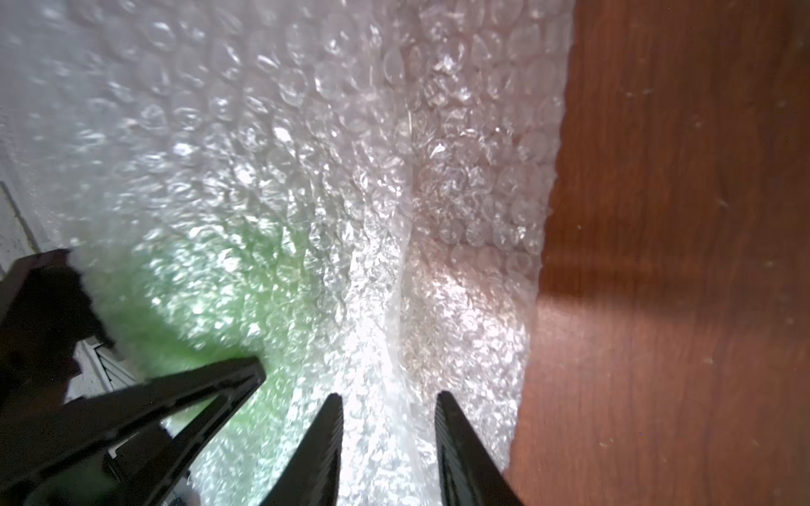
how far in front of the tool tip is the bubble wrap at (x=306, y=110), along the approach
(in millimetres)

36

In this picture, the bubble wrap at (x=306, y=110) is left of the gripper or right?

left

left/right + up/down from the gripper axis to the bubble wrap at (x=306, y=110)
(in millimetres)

left 28, then up 84

